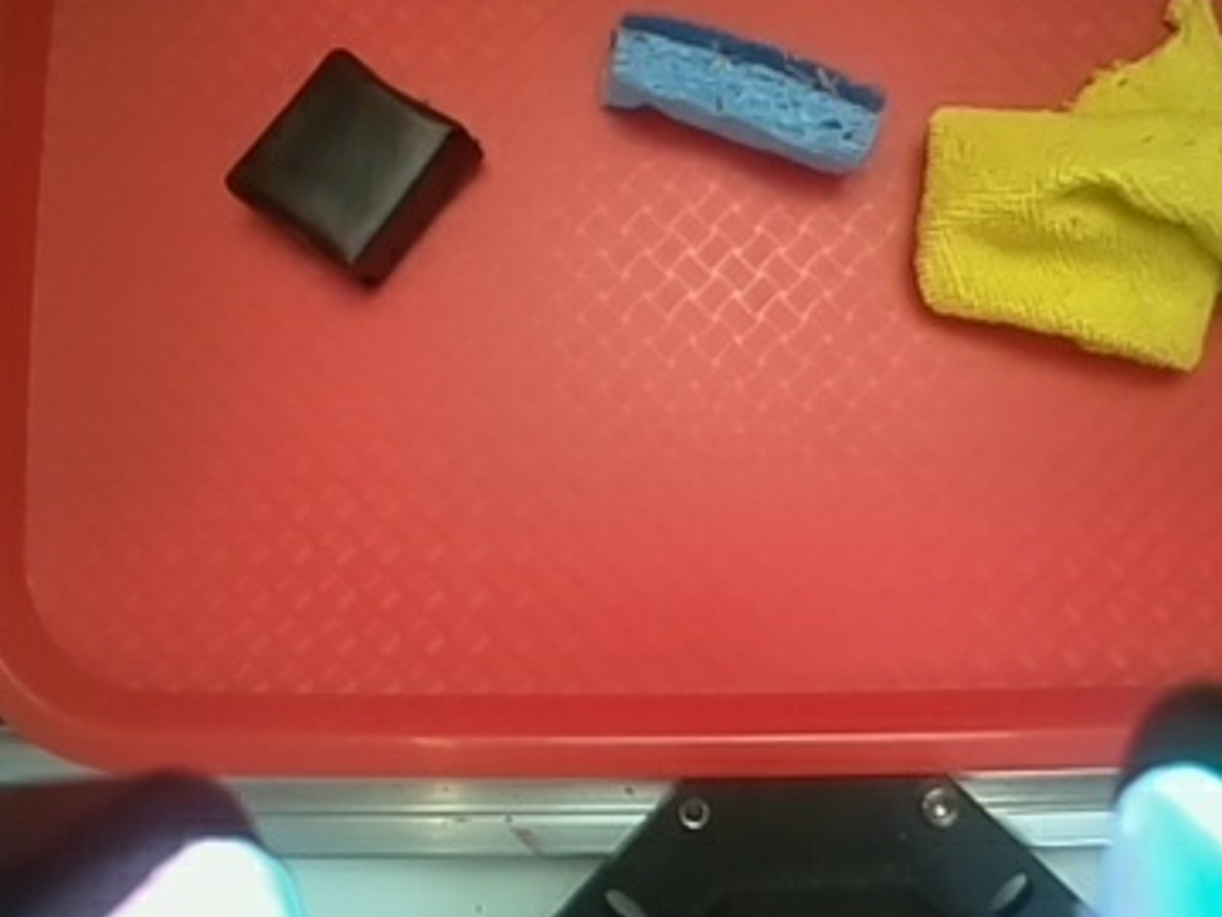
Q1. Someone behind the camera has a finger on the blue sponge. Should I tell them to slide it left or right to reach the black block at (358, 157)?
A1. left

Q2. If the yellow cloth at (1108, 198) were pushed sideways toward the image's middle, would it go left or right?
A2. left

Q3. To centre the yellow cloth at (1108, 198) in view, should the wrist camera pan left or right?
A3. right

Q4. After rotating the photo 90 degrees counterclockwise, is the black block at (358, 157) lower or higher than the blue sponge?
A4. lower

